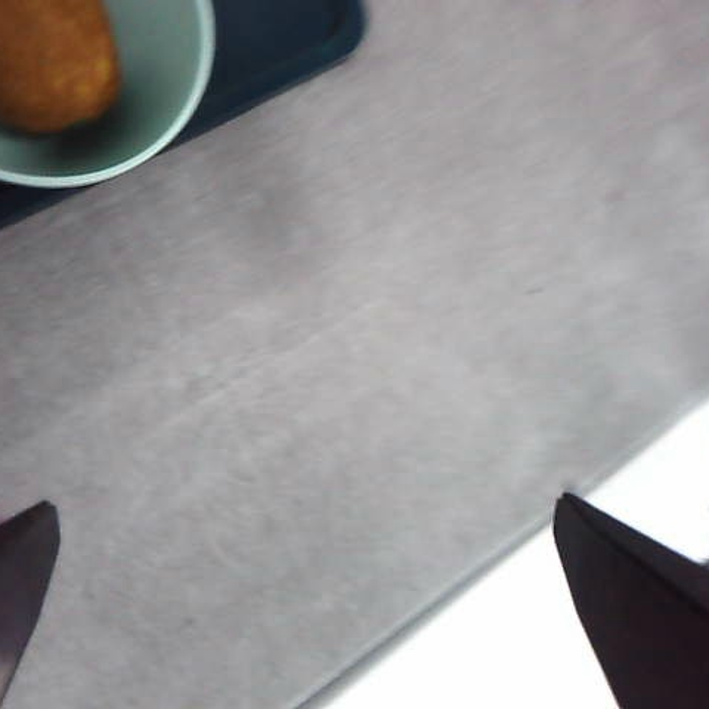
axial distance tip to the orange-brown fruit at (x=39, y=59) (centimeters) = 16.1
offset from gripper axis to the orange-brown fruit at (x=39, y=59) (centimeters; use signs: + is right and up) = [-9.9, 8.6]
